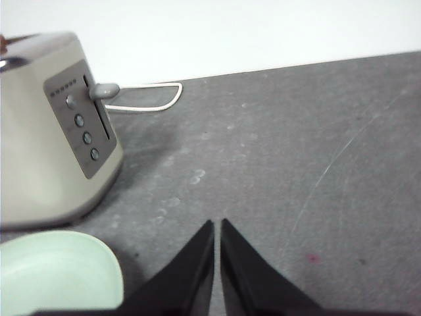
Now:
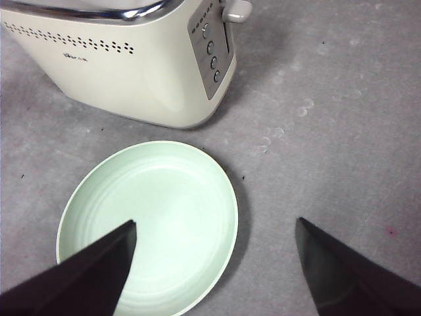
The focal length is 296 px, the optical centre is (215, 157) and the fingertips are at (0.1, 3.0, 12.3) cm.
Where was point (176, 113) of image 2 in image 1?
[47, 202]
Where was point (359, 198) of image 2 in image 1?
[268, 236]
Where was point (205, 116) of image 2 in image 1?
[86, 200]
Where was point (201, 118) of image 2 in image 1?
[80, 201]
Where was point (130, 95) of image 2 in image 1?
out of view
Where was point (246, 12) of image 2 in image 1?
[112, 89]
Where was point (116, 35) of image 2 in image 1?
out of view
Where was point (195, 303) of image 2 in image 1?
out of view
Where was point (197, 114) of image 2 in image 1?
[74, 196]
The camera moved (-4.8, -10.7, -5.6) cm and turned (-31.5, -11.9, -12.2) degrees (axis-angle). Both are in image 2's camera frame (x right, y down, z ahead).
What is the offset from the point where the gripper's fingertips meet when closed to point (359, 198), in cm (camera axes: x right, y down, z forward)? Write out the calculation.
In image 1: (268, 236)
Lens distortion: small
With the camera's turn undone = (268, 236) rotated by (31.5, 11.9, 12.2) degrees = (334, 87)
Parallax in y = 87 - 198 = -111 px
Pixels from centre = 87 - 157 = -70 px
Depth = (focal length × move down - pixels from centre × move ahead) / parallax = (296 × (-10.7) - (-70) × (-5.6)) / (-111) = (-3167.2 - 392) / (-111) = -3559.2 / (-111) = 32.1 cm
Right of the camera = (x - centre x) × depth / focal length = (359 - 215) × 32.1 / 296 = 15.6 cm
Down from the camera = (y - centre y) × depth / focal length = (198 - 157) × 32.1 / 296 = 4.4 cm
Offset = (right, down, depth) - fingertips = (15.6, 4.4, 32.1) - (0.1, 3.0, 12.3) = (15.5, 1.4, 19.8) cm
Is that point where the fingertips would close? no
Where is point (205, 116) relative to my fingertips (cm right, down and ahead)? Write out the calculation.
In image 1: (86, 200)
Lens distortion: small
With the camera's turn undone = (86, 200) rotated by (31.5, 11.9, 12.2) degrees = (158, 10)
Parallax in y = 10 - 116 = -106 px
Pixels from centre = 10 - 157 = -147 px
Depth = (focal length × move down - pixels from centre × move ahead) / parallax = (296 × (-10.7) - (-147) × (-5.6)) / (-106) = (-3167.2 - 823.2) / (-106) = -3990.4 / (-106) = 37.6 cm
Right of the camera = (x - centre x) × depth / focal length = (205 - 215) × 37.6 / 296 = -1.3 cm
Down from the camera = (y - centre y) × depth / focal length = (116 - 157) × 37.6 / 296 = -5.2 cm
Offset = (right, down, depth) - fingertips = (-1.3, -5.2, 37.6) - (0.1, 3.0, 12.3) = (-1.4, -8.2, 25.3) cm
Is that point where the fingertips would close? no
